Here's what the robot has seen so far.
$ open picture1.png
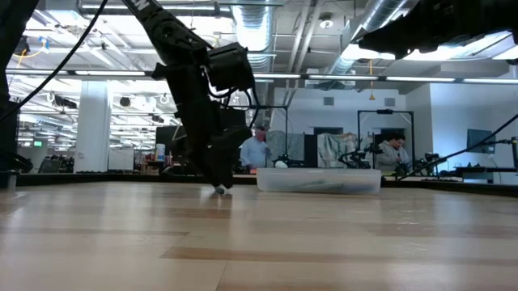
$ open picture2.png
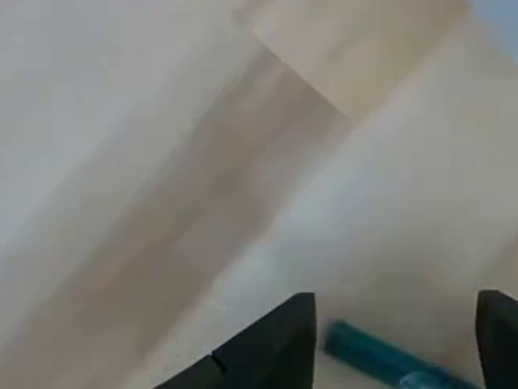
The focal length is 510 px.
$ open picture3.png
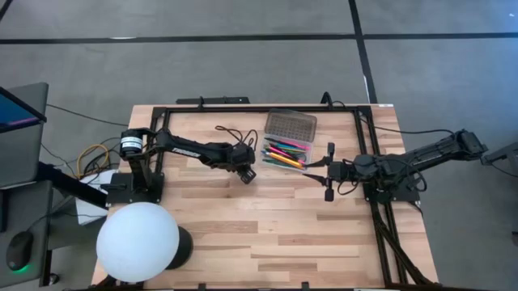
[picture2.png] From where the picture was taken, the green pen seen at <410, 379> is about 108 mm away.
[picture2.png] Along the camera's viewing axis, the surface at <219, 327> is 119 mm out.
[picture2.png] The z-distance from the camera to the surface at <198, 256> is 123 mm.
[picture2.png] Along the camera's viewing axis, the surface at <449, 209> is 113 mm out.
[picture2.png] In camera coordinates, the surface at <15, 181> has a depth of 135 mm.
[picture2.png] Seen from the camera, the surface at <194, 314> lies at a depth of 121 mm.
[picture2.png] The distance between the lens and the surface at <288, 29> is 128 mm.
